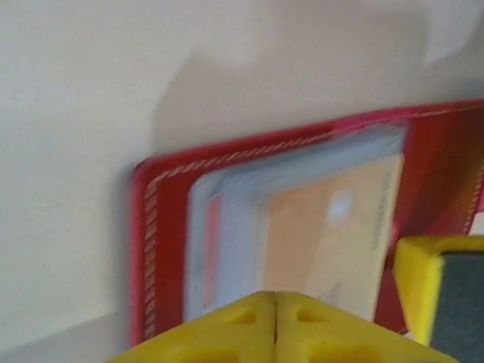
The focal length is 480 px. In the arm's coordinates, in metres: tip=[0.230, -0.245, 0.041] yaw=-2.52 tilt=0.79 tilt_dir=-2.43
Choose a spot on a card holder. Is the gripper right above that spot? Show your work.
Card holder: at (158, 226)
Spot straight below the gripper: (210, 270)
Error right in the image ~ -0.011 m
Error up in the image ~ 0.017 m
Image right, in the arm's axes = (cos(yaw), sin(yaw)) = (cos(-2.52), sin(-2.52)) = (-0.813, -0.582)
Image up, in the arm's axes = (-sin(yaw), cos(yaw)) = (0.582, -0.813)
Move = error right * image right + error up * image up = -0.011 * (-0.813, -0.582) + 0.017 * (0.582, -0.813) = (0.019, -0.007) m
New position = tip + move = (0.230, -0.245) + (0.019, -0.007) = (0.249, -0.252) m
Distance to move = sqrt(0.019**2 + (-0.007)**2) = 0.02025 m
Lined up (within 0.02 m)? 0.02025 >= 0.02, so no
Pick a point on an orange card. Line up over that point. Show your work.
Orange card: at (331, 234)
Spot straight below the gripper: (210, 270)
Error right in the image ~ 0.042 m
Error up in the image ~ -0.009 m (measured in the arm's xy plane; from this camera angle, the point appears above the landing spot)
Image right, in the arm's axes = (cos(yaw), sin(yaw)) = (cos(-2.52), sin(-2.52)) = (-0.813, -0.582)
Image up, in the arm's axes = (-sin(yaw), cos(yaw)) = (0.582, -0.813)
Move = error right * image right + error up * image up = 0.042 * (-0.813, -0.582) + (-0.009) * (0.582, -0.813) = (-0.039, -0.017) m
New position = tip + move = (0.230, -0.245) + (-0.039, -0.017) = (0.191, -0.262) m
Distance to move = sqrt((-0.039)**2 + (-0.017)**2) = 0.043 m
Lined up before the move (within 0.02 m)? 0.043 >= 0.02, so no
